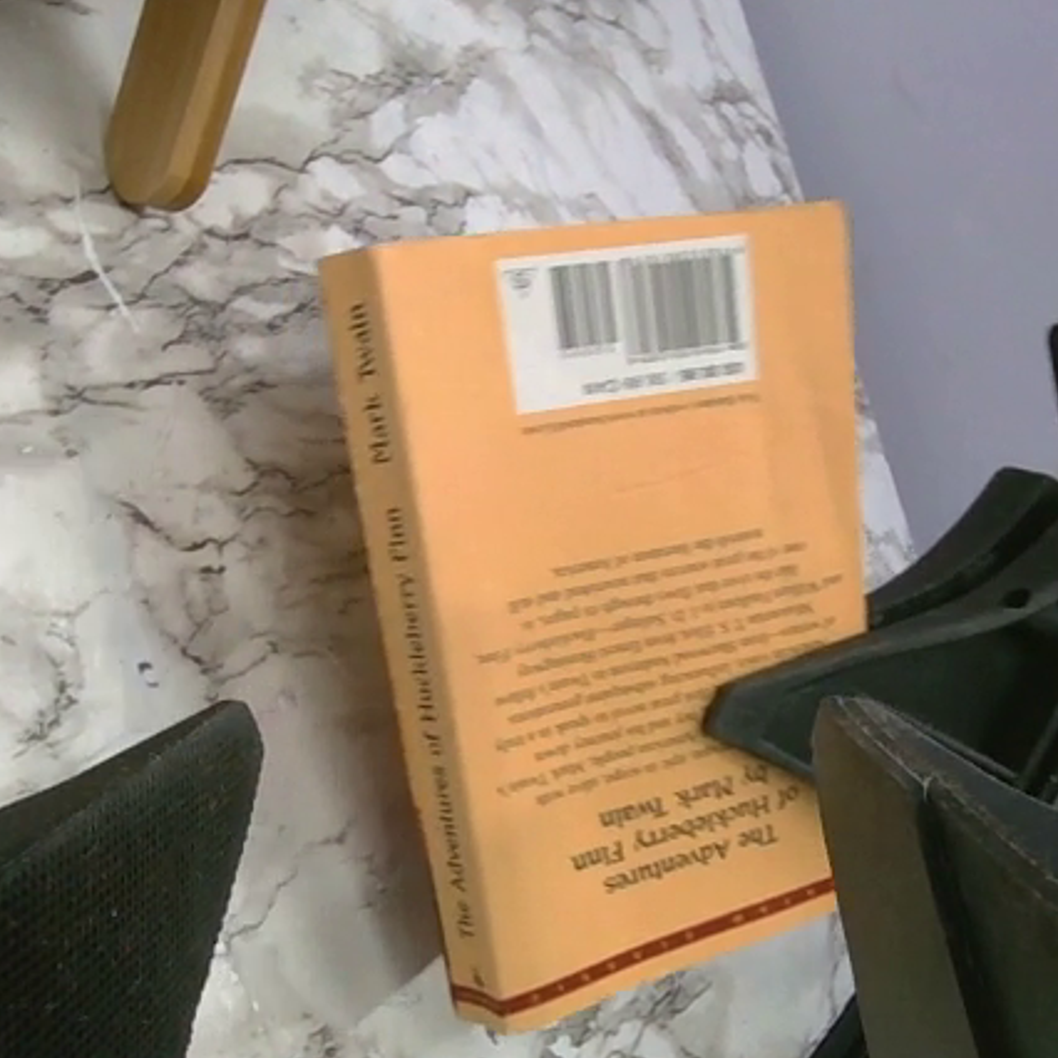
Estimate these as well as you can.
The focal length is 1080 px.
**I'm wondering whether the orange book is less wide than 0.26 metres. Reply YES or NO.**
YES

**What's your best estimate of how long the orange book is?**
Roughly 0.169 metres at its longest.

**Work out how far the orange book is from the camera's viewpoint.**
Roughly 0.225 metres from the viewpoint.

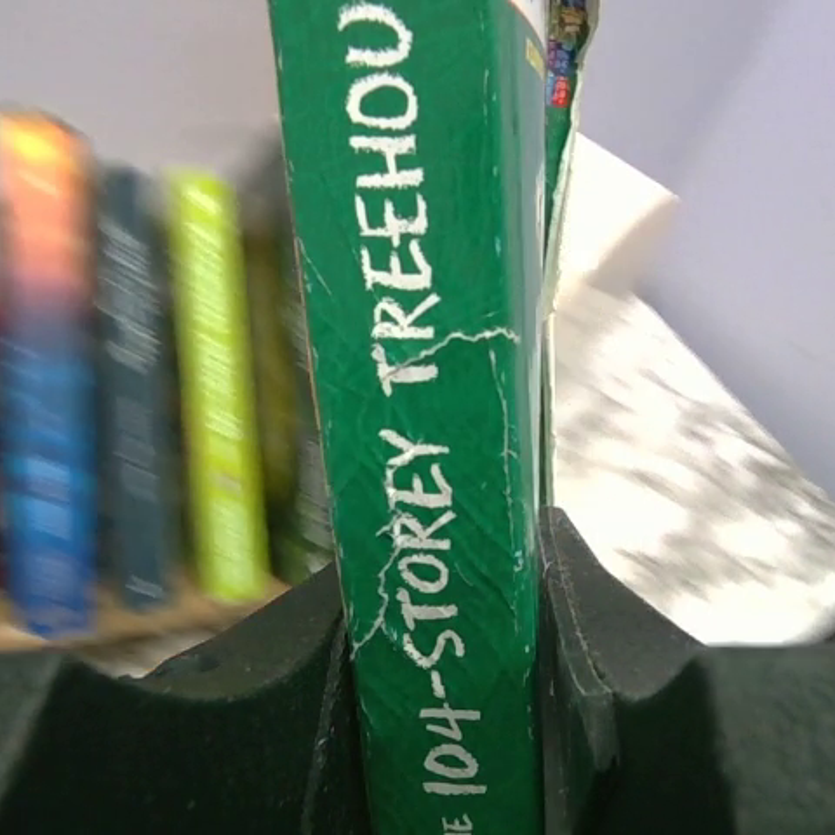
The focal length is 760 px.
**I'm wondering whether the green book at pixel (211, 312) is less wide than 0.071 metres. Reply YES or NO.**
YES

**What's your best estimate of how long the green book at pixel (211, 312) is?**
Roughly 0.196 metres at its longest.

**Work out how far the green book at pixel (211, 312) is from the camera's viewpoint.**
Roughly 0.341 metres from the viewpoint.

